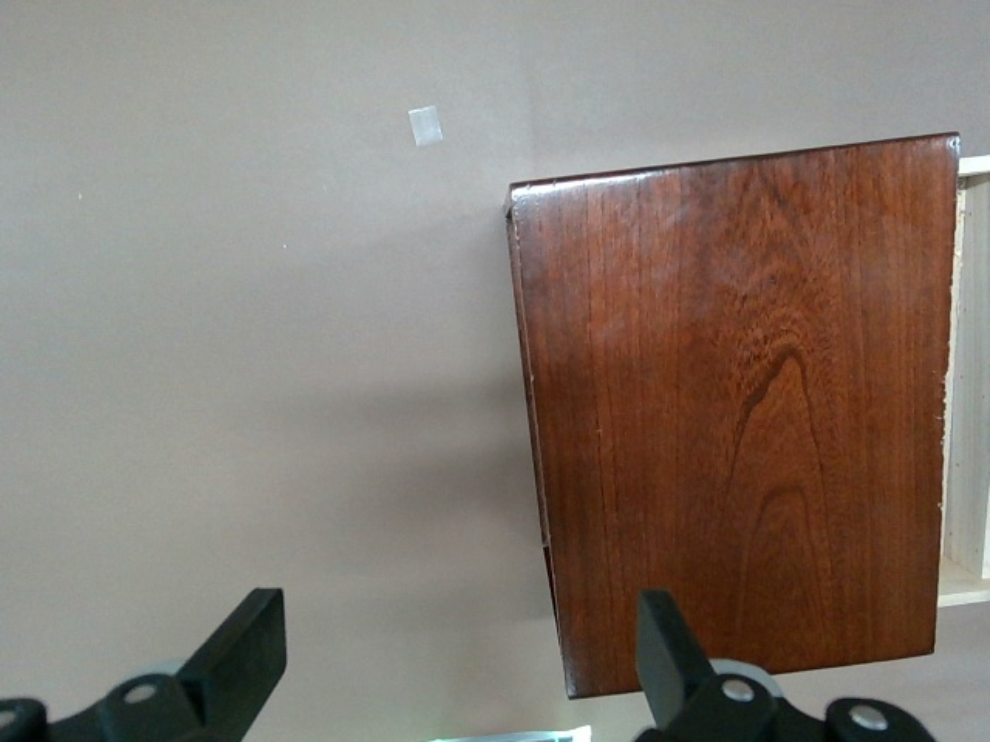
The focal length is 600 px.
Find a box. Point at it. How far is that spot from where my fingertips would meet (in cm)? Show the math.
Where the fingertips would meet: at (462, 604), depth: about 16.4 cm
Box: at (743, 402), depth: about 36.5 cm
Forward = object depth - fingertip depth = 36.5 - 16.4 = 20.1 cm
Right of the fingertips: about 15.9 cm
Down from the fingertips: about -4.7 cm
Straight-line distance = sqrt(forward^2 + right^2 + down^2) = sqrt(20.1^2 + 15.9^2 + (-4.7)^2) = 26.1 cm
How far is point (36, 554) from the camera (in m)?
0.605
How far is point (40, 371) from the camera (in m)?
0.564
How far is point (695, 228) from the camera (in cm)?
34.3
